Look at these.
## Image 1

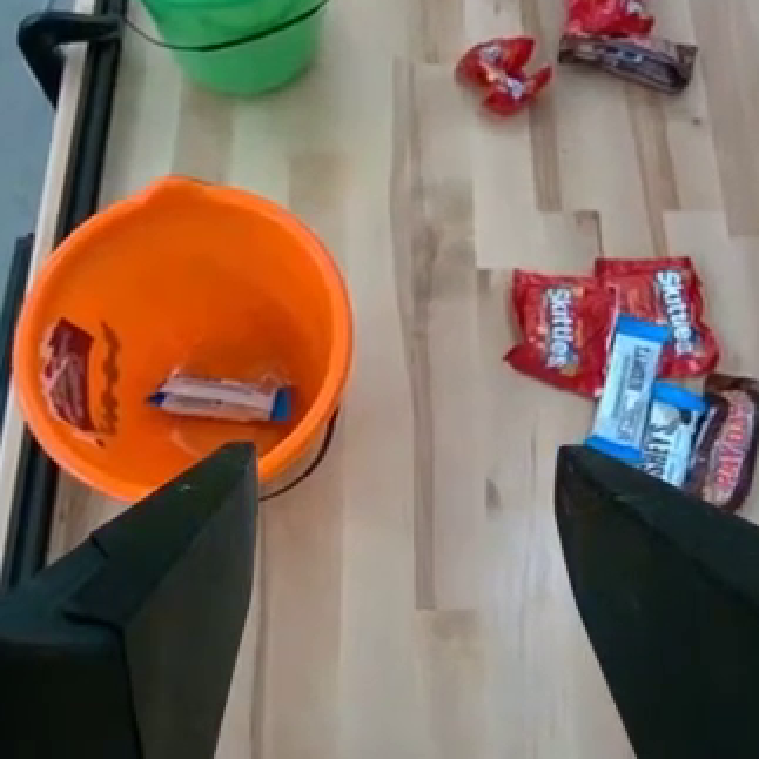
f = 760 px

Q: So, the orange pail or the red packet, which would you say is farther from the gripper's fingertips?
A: red packet
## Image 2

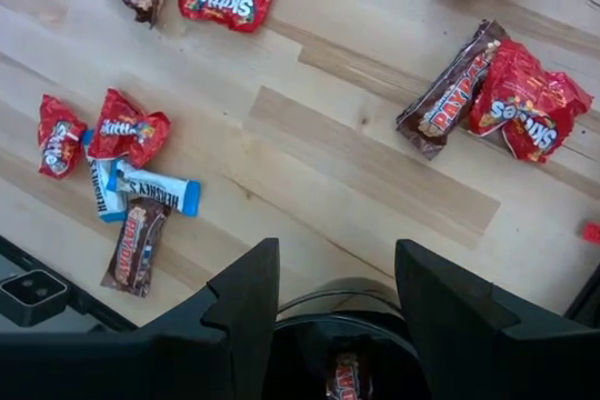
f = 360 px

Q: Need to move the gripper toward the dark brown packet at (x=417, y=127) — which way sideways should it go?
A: right
